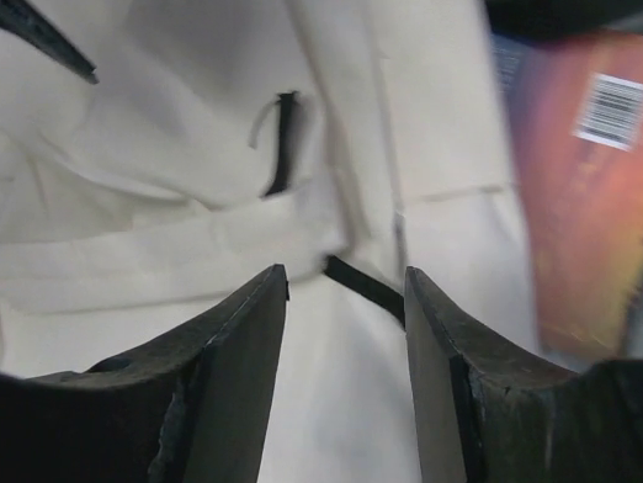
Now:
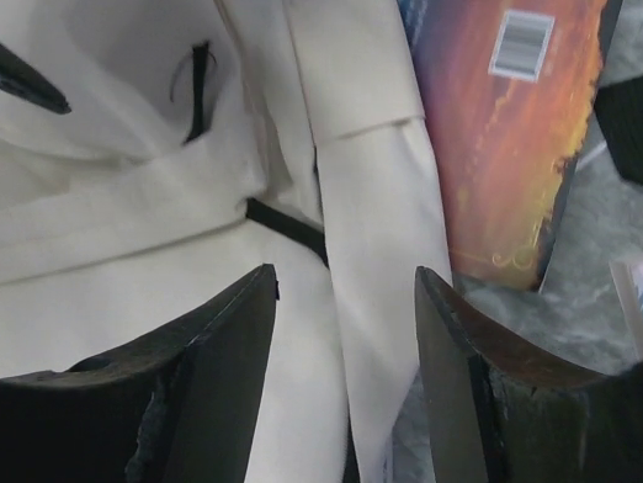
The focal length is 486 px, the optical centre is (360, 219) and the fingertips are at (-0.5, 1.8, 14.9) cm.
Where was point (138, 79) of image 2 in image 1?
[218, 122]
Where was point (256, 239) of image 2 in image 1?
[332, 296]
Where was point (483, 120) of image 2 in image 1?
[570, 186]
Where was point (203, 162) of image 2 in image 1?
[281, 214]
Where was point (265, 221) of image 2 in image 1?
[343, 280]
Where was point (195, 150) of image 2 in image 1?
[274, 203]
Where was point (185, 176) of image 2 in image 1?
[261, 226]
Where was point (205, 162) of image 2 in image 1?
[283, 214]
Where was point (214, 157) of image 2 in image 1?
[293, 210]
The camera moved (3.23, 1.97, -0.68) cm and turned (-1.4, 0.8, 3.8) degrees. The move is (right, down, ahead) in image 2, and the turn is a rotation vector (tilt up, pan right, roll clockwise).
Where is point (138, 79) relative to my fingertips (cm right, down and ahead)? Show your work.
In image 1: (218, 122)
Lens distortion: small
Without the rotation = (218, 122) rotated by (1.4, -0.8, -3.8) degrees = (203, 119)
Parallax in x = 203 - 138 = 65 px
Pixels from centre = 203 - 360 = -157 px
Depth = (focal length * move right - pixels from centre * move ahead) / parallax = (486 * 3.23 - (-157) * (-0.68)) / 65 = (1569.78 - 106.76) / 65 = 1463.02 / 65 = 22.5 cm
Right of the camera = (x - centre x) * depth / focal length = (138 - 360) * 22.5 / 486 = -10.3 cm
Down from the camera = (y - centre y) * depth / focal length = (79 - 219) * 22.5 / 486 = -6.5 cm
Offset = (right, down, depth) - fingertips = (-10.3, -6.5, 22.5) - (-0.5, 1.8, 14.9) = (-9.8, -8.3, 7.6) cm
Between the fingers? no
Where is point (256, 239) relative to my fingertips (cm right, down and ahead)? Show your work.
In image 1: (332, 296)
Lens distortion: small
Without the rotation = (332, 296) rotated by (1.4, -0.8, -3.8) degrees = (330, 286)
Parallax in x = 330 - 256 = 74 px
Pixels from centre = 330 - 360 = -30 px
Depth = (focal length * move right - pixels from centre * move ahead) / parallax = (486 * 3.23 - (-30) * (-0.68)) / 74 = (1569.78 - 20.4) / 74 = 1549.38 / 74 = 20.9 cm
Right of the camera = (x - centre x) * depth / focal length = (256 - 360) * 20.9 / 486 = -4.5 cm
Down from the camera = (y - centre y) * depth / focal length = (239 - 219) * 20.9 / 486 = 0.9 cm
Offset = (right, down, depth) - fingertips = (-4.5, 0.9, 20.9) - (-0.5, 1.8, 14.9) = (-4.0, -0.9, 6.0) cm
Between the fingers? no
